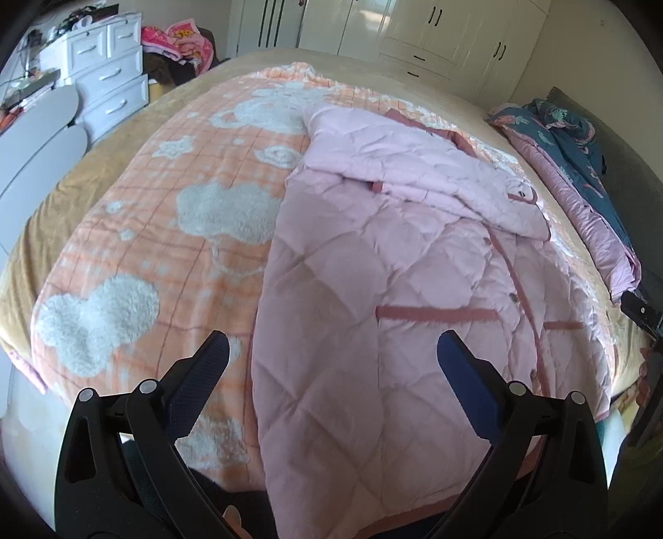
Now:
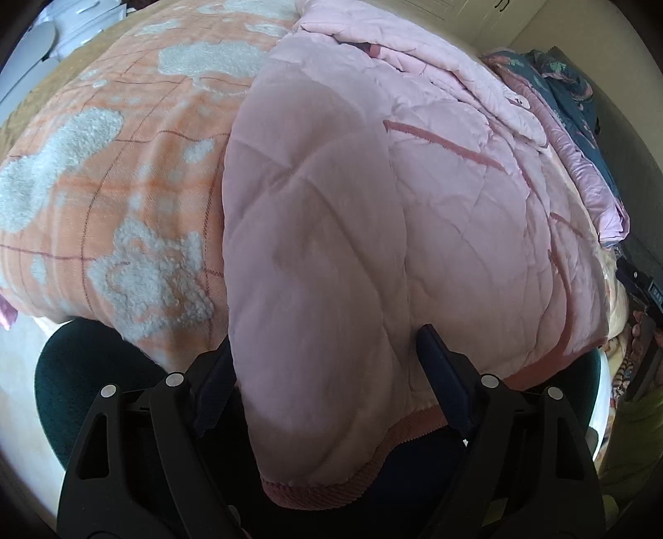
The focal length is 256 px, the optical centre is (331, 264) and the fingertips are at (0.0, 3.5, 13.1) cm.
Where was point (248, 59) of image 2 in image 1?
[260, 212]
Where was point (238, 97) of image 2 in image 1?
[254, 277]
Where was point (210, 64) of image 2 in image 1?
[226, 222]
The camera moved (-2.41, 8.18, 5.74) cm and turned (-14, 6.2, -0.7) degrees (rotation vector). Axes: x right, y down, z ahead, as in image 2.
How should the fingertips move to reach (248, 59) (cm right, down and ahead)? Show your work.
In image 1: (260, 212)
Lens distortion: too large to triangulate
Depth by eye ≈ 18.1 cm
Right of the camera ≈ -8.1 cm
Down from the camera ≈ -20.1 cm
From the fingertips = (right, down, depth) − fingertips = (-8.1, -20.1, 18.1) − (0.0, 3.5, 13.1) = (-8.1, -23.6, 5.0) cm
Is that point where the fingertips would close? no
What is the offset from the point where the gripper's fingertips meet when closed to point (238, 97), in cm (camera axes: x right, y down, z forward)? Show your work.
In image 1: (254, 277)
Lens distortion: too large to triangulate
Depth by eye ≈ 15.0 cm
Right of the camera ≈ -6.8 cm
Down from the camera ≈ -12.3 cm
From the fingertips = (right, down, depth) − fingertips = (-6.8, -12.3, 15.0) − (0.0, 3.5, 13.1) = (-6.8, -15.8, 1.9) cm
Is that point where the fingertips would close? no
